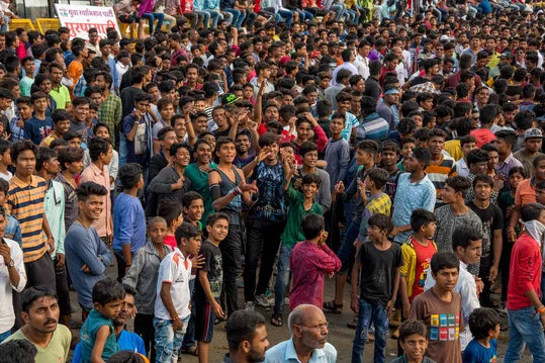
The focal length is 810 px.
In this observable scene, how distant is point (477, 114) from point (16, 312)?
7.42 metres

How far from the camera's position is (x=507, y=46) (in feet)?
65.3

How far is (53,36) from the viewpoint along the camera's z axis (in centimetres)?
1469

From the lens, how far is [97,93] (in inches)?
438

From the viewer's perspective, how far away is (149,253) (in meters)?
6.73

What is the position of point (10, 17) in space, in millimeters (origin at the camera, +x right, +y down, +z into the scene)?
(-6163, -3855, 18941)

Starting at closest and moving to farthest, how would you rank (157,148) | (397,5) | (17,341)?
(17,341), (157,148), (397,5)

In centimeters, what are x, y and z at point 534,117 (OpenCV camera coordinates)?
(348, -85, 1076)

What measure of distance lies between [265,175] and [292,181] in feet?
1.03

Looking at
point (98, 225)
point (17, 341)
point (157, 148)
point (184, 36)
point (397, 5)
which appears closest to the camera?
point (17, 341)

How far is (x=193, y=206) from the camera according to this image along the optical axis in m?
7.53

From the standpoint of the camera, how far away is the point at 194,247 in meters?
6.87

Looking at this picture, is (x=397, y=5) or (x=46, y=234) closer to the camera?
(x=46, y=234)

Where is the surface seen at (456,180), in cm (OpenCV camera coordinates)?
(182, -1, 800)

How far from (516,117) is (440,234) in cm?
317

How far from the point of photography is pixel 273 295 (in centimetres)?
915

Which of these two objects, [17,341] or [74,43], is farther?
[74,43]

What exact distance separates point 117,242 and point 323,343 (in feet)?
10.4

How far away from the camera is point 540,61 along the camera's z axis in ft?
58.4

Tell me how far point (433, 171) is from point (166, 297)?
385 cm

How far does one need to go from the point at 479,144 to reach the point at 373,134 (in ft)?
4.57

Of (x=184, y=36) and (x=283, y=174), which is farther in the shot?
(x=184, y=36)

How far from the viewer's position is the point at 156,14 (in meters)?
20.4
